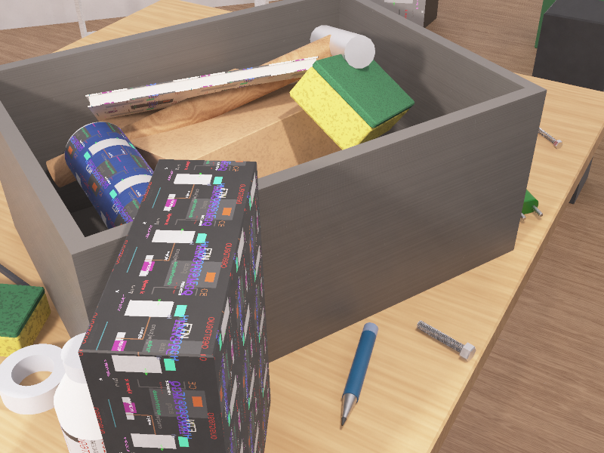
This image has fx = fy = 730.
The box located at 185,318 and the book located at 190,88: which one is nearer to the camera? Format: JSON
Answer:
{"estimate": "box"}
The surface at 434,198 and the bolt located at 551,139: which one is nearer to the camera? Format: JSON
Answer:
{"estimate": "surface at 434,198"}
The surface at 115,16 and the surface at 217,181: which one is nearer to the camera? Format: JSON
Answer:
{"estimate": "surface at 217,181"}
The surface at 377,276 and the surface at 117,277: which one is nearer to the camera? Format: JSON
Answer:
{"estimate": "surface at 117,277"}
The surface at 147,245 and the surface at 455,75: which one is nearer to the camera? Format: JSON
Answer:
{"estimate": "surface at 147,245"}
Not the pixel distance, the real one: how far is the bolt located at 551,139 from the surface at 434,198 in m? Format: JSON
Answer:
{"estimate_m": 0.329}
